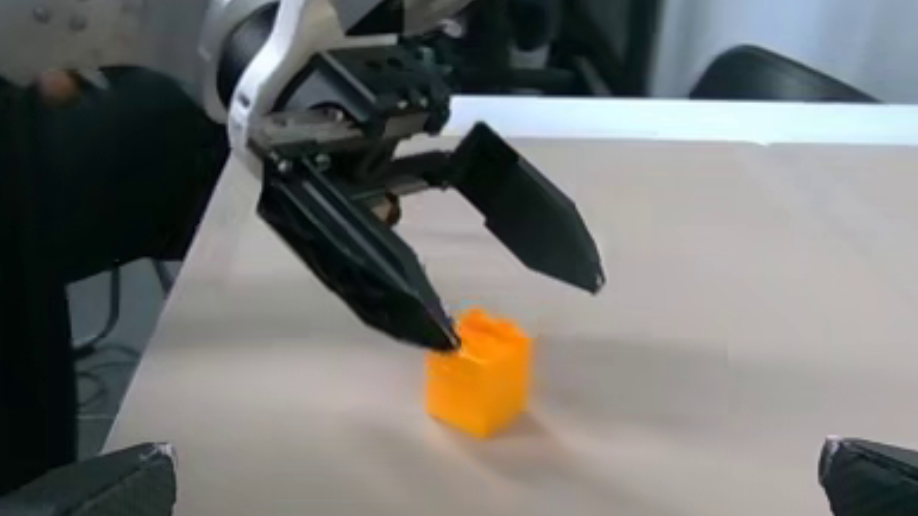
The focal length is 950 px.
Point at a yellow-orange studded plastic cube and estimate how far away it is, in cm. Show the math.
Position in the image: (479, 386)
Opposite edges: (461, 429), (500, 319)
Apparent span = sqrt((500 - 461)**2 + (429 - 319)**2) = 117 px
Actual span ~ 4.5 cm
Depth = focal length * actual span / apparent span = 950 * 4.5 / 117 = 36.5 cm
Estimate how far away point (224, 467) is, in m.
0.349
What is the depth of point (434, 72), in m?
0.311
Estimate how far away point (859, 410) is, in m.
0.387
